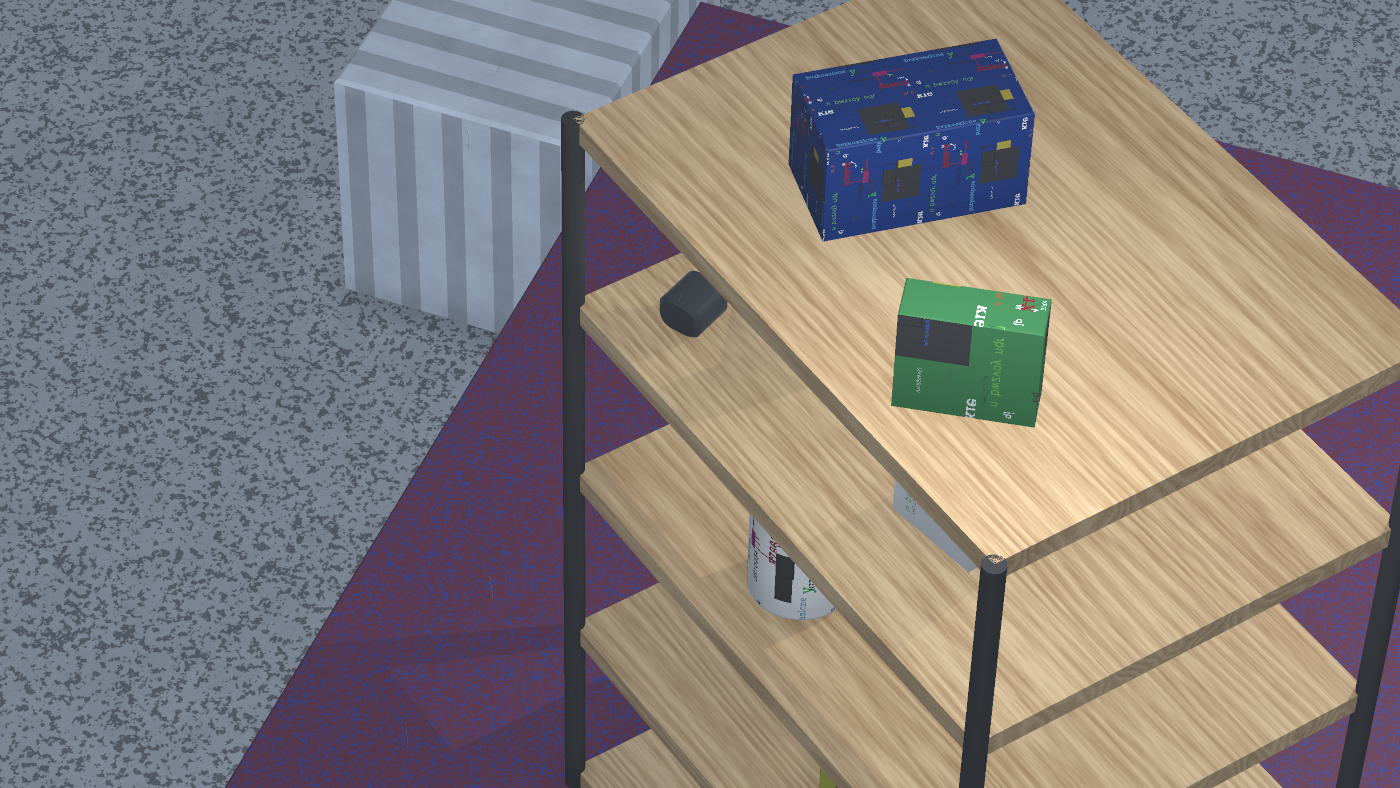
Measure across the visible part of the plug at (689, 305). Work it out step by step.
Actual size: about 3.3 cm
Opposite edges: (672, 287), (708, 325)
Apparent size = sqrt((708 - 672)^2 + (325 - 287)^2) = 52 px
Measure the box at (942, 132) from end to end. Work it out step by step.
Actual size: about 14.7 cm
Opposite edges: (789, 161), (1034, 116)
Apparent size = sqrt((1034 - 789)^2 + (161 - 116)^2) = 249 px
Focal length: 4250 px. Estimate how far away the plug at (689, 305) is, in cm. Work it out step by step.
Depth = focal length * actual size / apparent size = 4250 * 3.3 / 52 = 269.7 cm
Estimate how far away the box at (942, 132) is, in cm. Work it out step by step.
Depth = focal length * actual size / apparent size = 4250 * 14.7 / 249 = 250.9 cm
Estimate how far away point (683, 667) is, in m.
2.82
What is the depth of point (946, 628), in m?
2.45
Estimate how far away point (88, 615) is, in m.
4.00
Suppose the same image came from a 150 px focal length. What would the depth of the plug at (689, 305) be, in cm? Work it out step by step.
Depth = focal length * actual size / apparent size = 150 * 3.3 / 52 = 9.5 cm
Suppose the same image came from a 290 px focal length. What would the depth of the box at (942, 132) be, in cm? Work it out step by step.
Depth = focal length * actual size / apparent size = 290 * 14.7 / 249 = 17.1 cm
